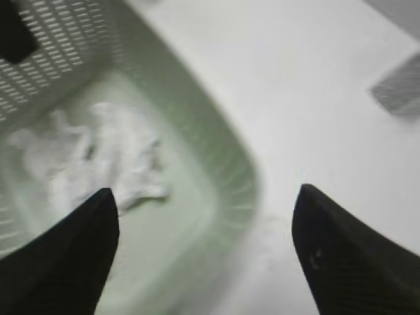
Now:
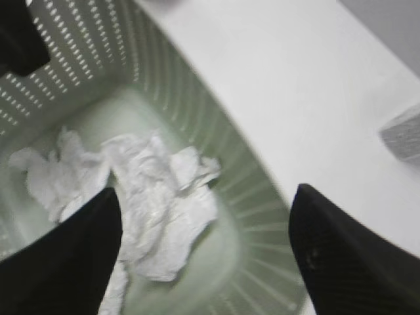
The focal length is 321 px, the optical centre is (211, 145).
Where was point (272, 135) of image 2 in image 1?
[253, 102]
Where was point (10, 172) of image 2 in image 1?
[9, 152]
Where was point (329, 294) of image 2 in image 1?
on the gripper
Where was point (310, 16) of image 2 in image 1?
out of view
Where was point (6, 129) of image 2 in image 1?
[6, 116]
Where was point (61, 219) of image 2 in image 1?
[55, 191]
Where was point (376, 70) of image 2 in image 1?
[359, 31]
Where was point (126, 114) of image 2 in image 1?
[112, 93]
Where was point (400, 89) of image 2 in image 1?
[386, 47]
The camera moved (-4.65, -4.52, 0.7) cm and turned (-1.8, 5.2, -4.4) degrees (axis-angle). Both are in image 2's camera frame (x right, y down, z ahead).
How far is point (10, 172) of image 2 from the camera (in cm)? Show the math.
Same point in image 1: (9, 152)
Lens distortion: small
Without the rotation = (9, 152) rotated by (1.8, -5.2, 4.4) degrees = (-34, 124)
Shift in y = 124 - 172 = -48 px
Pixels from centre = 124 - 145 = -21 px
Depth = (focal length · move down - pixels from centre · move ahead) / shift = (321 · (-4.52) - (-21) · 0.7) / (-48) = (-1450.92 - (-14.7)) / (-48) = -1436.22 / (-48) = 29.9 cm
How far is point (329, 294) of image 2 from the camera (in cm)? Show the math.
Same point in image 1: it moves with the camera, so can't triangulate
Estimated depth ≈ 9.2 cm
